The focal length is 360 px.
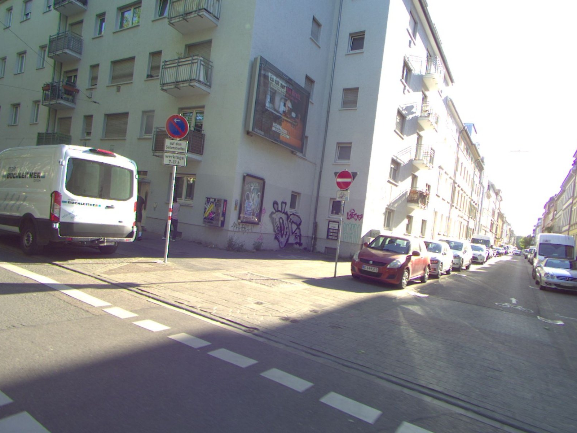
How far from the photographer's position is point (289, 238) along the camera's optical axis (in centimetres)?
1717

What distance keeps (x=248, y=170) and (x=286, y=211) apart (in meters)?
3.20

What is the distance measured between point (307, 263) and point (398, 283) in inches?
163

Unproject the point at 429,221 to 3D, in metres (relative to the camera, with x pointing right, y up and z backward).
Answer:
(11.55, -0.39, -28.46)

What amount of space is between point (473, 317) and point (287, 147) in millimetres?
10503

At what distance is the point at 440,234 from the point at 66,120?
1188 inches

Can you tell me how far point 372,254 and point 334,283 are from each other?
1646 millimetres

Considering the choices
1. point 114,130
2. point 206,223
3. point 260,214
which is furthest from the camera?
point 114,130

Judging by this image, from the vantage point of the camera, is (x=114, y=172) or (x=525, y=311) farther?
(x=114, y=172)

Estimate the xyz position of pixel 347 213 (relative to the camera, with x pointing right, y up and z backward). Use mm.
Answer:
(2961, 138, -17456)

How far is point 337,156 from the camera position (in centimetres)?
1824

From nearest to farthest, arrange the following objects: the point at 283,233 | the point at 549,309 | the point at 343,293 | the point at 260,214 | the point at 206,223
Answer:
the point at 343,293 < the point at 549,309 < the point at 206,223 < the point at 260,214 < the point at 283,233

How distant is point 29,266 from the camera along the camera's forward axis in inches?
291

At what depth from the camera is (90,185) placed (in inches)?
428

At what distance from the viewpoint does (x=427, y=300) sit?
8.83 meters

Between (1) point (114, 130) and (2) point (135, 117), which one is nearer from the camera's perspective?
(2) point (135, 117)

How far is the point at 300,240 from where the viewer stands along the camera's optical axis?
18121mm

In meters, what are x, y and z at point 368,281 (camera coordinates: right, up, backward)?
(2.48, -1.95, -10.78)

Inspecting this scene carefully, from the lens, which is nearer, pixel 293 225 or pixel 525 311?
pixel 525 311

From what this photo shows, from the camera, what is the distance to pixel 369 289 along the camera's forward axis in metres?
9.43

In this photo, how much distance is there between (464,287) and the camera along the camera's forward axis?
40.5 ft

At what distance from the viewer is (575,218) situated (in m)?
41.7

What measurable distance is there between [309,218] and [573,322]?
12150mm
